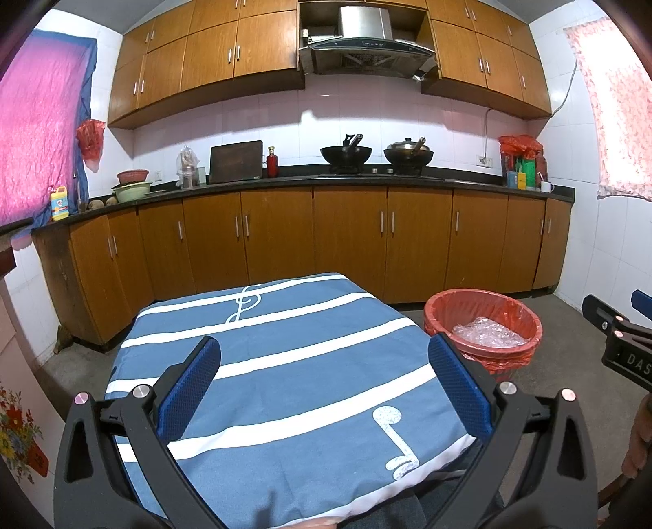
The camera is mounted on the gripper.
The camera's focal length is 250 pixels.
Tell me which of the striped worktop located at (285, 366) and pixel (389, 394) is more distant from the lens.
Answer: The striped worktop located at (285, 366).
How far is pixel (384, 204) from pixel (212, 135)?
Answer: 1.425 m.
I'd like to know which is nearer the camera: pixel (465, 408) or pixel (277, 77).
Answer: Pixel (465, 408).
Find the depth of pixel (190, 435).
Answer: 0.212 m.
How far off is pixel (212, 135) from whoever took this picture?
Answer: 1.629 m.
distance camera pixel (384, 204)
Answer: 1.234 m.
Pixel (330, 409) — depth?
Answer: 0.269 m.
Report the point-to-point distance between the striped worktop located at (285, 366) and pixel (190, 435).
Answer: 0.177 m.
